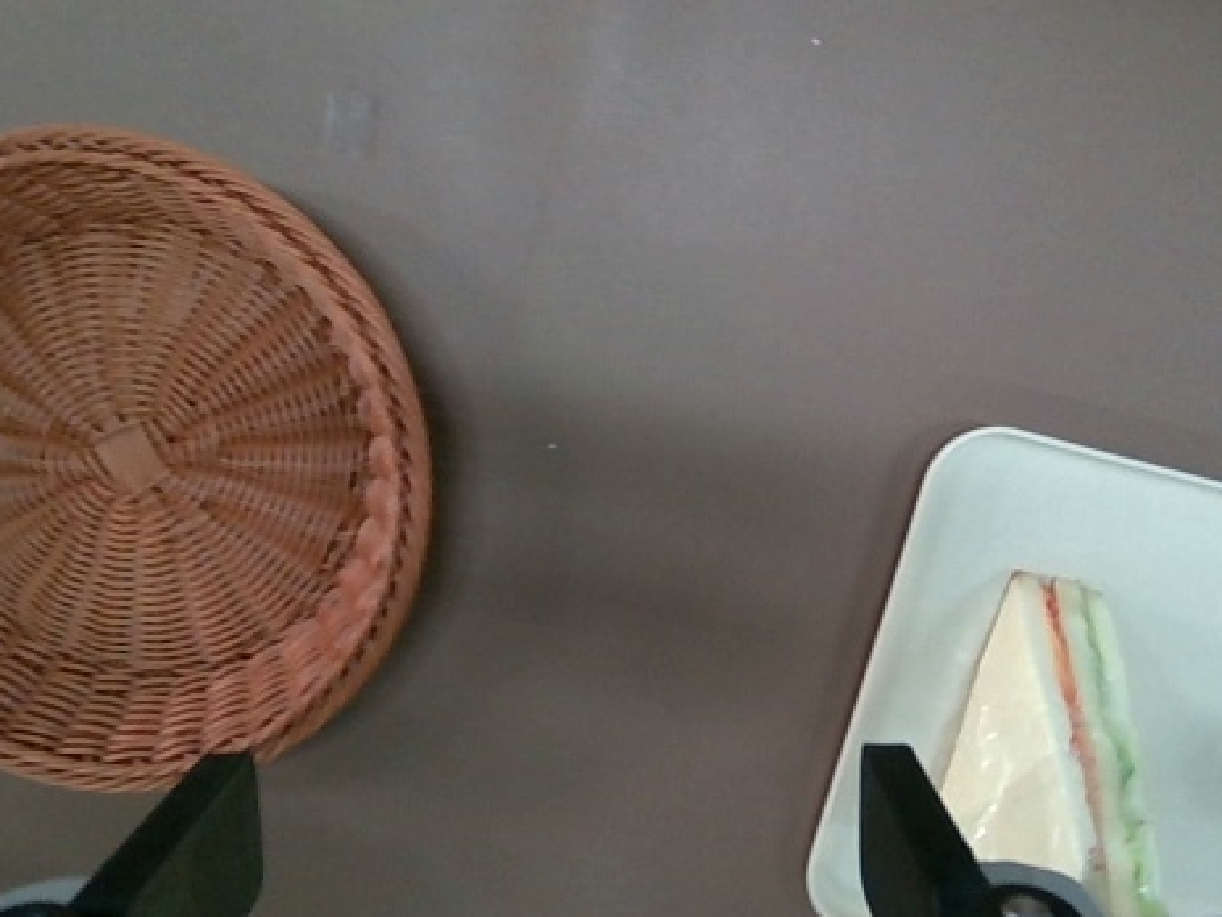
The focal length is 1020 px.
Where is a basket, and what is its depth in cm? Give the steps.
Location: (104, 441)
Opposite edges: (105, 130), (105, 789)
Size in the image = 789 - 130 = 659 px
Actual size ≈ 29.0 cm
Distance = focal length × actual size / size in the image = 1020 × 29.0 / 659 = 44.9 cm
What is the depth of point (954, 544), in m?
0.487
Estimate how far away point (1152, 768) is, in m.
0.498
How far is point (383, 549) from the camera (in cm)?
44.5
